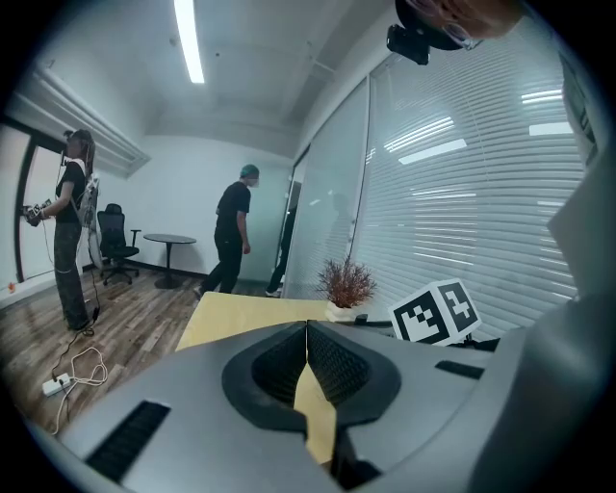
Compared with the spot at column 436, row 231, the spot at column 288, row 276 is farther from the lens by 131.8 cm.
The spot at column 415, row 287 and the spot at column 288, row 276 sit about 142.8 cm from each other.
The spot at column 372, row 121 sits 65.8 cm from the camera.
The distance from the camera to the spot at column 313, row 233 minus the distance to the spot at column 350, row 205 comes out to 41.5 cm.
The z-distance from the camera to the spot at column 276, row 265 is 266.3 cm.
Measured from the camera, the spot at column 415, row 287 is 41.8 cm away.
